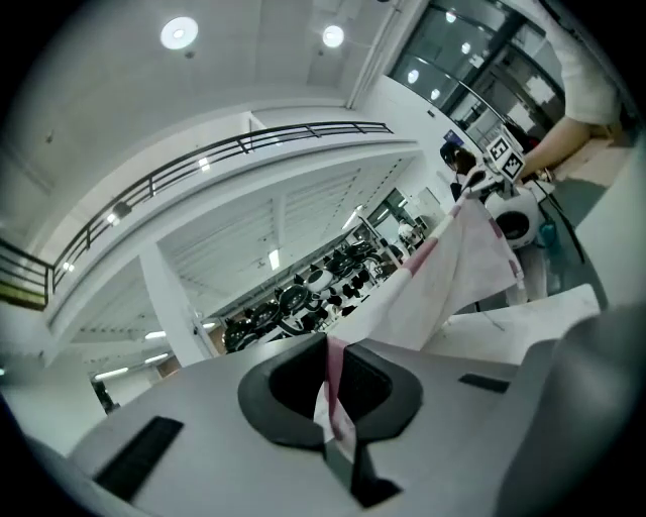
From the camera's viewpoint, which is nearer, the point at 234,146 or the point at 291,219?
the point at 234,146

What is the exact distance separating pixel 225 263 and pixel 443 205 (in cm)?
540.3

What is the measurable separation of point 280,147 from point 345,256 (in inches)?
58.59

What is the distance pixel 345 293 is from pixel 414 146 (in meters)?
3.87

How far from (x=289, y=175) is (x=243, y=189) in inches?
20.41

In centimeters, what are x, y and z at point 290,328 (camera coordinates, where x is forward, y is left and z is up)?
(110.5, 27.1, -55.5)

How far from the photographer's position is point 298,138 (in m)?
2.15

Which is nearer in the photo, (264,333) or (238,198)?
(264,333)

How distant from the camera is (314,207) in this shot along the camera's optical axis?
3.23 m

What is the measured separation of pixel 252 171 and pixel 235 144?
98.8 centimetres

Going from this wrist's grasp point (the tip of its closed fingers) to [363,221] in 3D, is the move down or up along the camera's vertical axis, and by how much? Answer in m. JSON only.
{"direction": "up", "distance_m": 0.481}

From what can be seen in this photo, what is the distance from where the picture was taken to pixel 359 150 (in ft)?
6.93

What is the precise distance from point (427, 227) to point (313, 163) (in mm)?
3757

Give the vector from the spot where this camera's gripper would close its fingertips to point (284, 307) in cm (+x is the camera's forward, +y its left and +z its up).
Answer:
(118.7, 37.2, -39.5)

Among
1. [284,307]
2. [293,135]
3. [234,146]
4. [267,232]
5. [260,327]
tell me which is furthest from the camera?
[267,232]

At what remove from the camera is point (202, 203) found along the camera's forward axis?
1.18 metres

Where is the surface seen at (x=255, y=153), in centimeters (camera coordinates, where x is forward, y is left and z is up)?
(140.8, 76.1, 113.6)

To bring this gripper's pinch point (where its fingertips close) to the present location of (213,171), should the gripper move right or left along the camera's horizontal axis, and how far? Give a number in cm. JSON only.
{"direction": "left", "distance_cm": 111.9}

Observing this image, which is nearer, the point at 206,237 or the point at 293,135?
the point at 206,237

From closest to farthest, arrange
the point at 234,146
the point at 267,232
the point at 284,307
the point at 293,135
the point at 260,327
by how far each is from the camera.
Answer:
the point at 260,327
the point at 284,307
the point at 234,146
the point at 293,135
the point at 267,232

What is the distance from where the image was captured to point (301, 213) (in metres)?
3.08

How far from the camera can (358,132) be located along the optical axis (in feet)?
9.01

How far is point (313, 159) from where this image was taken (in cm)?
174.7

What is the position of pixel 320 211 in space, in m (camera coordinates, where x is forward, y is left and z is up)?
(3.581, 0.112, 1.099)

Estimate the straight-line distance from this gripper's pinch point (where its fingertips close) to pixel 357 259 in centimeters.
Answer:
160.8

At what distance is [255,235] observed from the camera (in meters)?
2.64

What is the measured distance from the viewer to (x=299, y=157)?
169.0cm
